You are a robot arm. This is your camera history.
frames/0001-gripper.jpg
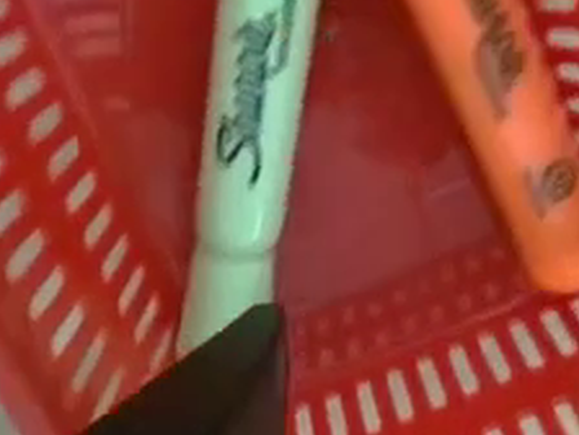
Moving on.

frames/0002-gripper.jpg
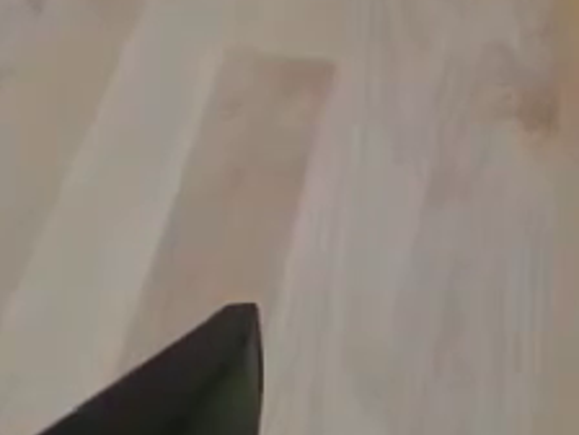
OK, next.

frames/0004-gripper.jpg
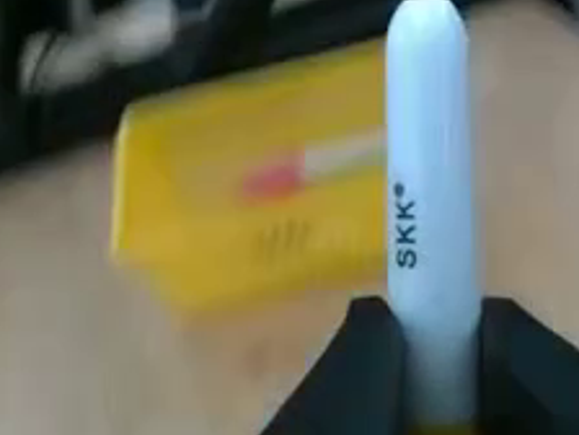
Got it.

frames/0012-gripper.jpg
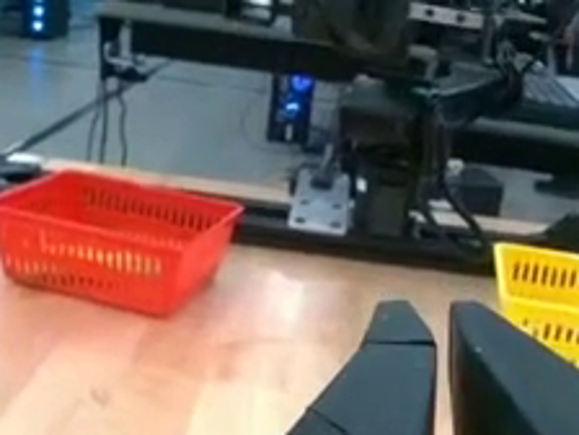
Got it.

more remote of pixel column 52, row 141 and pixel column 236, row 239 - pixel column 52, row 141
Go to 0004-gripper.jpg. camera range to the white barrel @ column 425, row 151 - 10.1 cm
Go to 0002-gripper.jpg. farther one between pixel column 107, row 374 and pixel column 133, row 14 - pixel column 133, row 14
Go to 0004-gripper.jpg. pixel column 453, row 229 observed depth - 10.1 cm
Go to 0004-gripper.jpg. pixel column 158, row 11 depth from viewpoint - 62.1 cm
